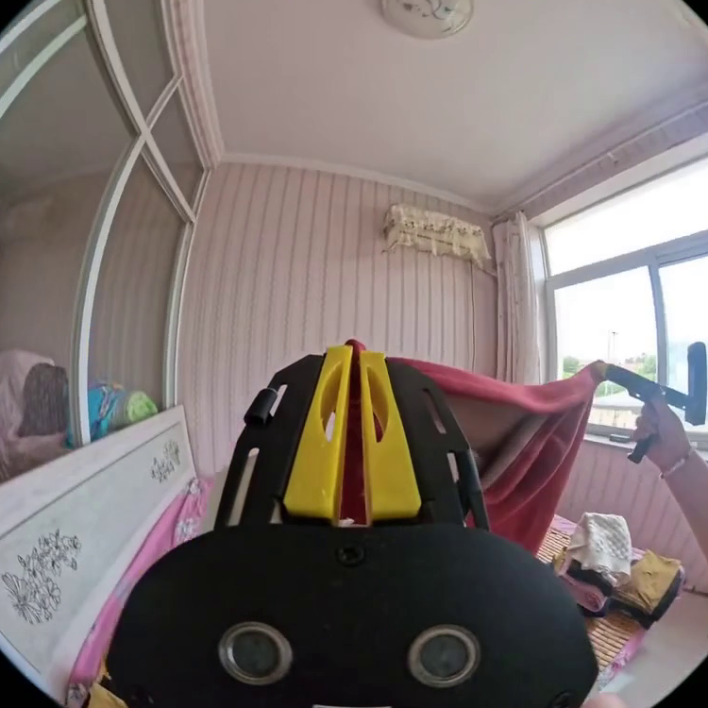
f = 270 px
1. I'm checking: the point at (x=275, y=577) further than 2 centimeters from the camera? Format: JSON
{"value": true}
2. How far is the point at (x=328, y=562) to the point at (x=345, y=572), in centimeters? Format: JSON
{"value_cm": 0.4}
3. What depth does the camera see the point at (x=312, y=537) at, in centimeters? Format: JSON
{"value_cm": 5.0}
